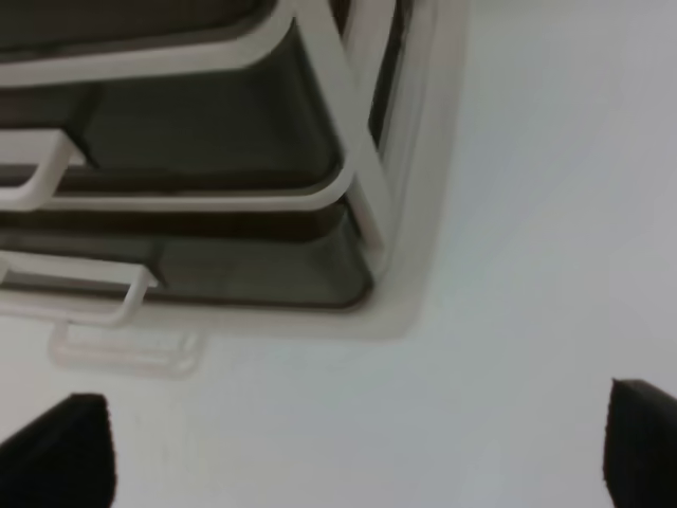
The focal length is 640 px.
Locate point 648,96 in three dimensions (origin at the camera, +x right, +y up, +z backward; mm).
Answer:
(187, 96, -395)

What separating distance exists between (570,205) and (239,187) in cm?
19.6

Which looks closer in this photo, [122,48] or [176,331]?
[122,48]

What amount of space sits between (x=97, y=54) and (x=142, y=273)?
151 mm

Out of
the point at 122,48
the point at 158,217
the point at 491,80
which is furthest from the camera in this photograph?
the point at 491,80

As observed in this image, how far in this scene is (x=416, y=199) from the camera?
0.392 meters

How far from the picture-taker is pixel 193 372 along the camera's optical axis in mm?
371

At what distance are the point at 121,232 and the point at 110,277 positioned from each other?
0.039 metres

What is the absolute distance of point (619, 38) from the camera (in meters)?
0.420

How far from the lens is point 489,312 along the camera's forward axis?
0.353 meters

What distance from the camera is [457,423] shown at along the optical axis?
1.084 feet

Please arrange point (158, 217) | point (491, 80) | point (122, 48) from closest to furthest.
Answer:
point (122, 48) < point (158, 217) < point (491, 80)

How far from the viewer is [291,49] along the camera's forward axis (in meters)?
0.217

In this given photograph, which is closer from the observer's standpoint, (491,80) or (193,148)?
(193,148)

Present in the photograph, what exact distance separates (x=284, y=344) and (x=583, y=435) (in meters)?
0.163

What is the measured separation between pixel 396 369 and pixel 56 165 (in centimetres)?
19.5

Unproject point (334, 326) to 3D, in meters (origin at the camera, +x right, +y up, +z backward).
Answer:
(-0.003, -0.041, -0.366)

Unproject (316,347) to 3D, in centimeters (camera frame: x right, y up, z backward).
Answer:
(-1.3, -5.2, -36.3)

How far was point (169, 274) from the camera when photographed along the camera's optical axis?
14.21 inches

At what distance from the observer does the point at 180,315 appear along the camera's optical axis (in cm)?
38.9

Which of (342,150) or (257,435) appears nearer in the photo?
(342,150)

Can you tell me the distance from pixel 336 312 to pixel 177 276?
0.092m

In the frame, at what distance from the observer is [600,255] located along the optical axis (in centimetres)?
35.5
